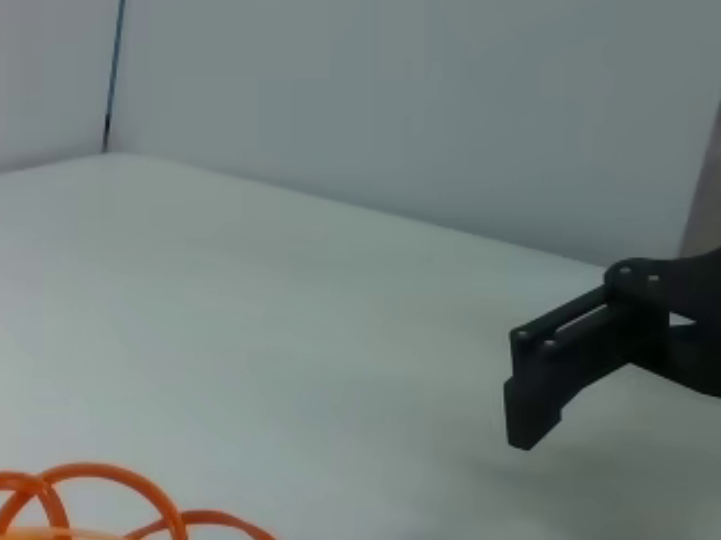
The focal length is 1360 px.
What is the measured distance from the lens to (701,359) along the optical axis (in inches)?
14.12

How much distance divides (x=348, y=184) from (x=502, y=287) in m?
0.161

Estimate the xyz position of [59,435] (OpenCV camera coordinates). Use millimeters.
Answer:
(-97, 53, 434)

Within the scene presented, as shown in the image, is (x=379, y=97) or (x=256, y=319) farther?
(x=379, y=97)

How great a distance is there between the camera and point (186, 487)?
41.5 centimetres

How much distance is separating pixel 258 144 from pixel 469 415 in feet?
1.204

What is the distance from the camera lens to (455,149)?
0.814 m

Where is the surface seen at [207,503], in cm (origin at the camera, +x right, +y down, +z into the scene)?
(-4.6, 7.0, 40.5)

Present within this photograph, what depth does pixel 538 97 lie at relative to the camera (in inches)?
31.25

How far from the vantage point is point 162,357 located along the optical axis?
1.709ft

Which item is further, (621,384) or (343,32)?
(343,32)

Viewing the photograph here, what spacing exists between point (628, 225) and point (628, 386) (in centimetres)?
22.8

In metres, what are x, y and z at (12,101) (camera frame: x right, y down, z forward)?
(-0.192, -0.092, 0.752)

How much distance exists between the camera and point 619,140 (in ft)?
2.587

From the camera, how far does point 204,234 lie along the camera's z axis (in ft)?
2.336

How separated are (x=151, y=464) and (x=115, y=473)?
11.6 centimetres

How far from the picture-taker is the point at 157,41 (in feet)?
2.766

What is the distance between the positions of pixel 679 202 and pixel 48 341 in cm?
41.2

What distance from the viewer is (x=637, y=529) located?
44.3 centimetres

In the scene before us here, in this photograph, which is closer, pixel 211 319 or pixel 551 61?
pixel 211 319

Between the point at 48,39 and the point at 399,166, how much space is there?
21.7cm
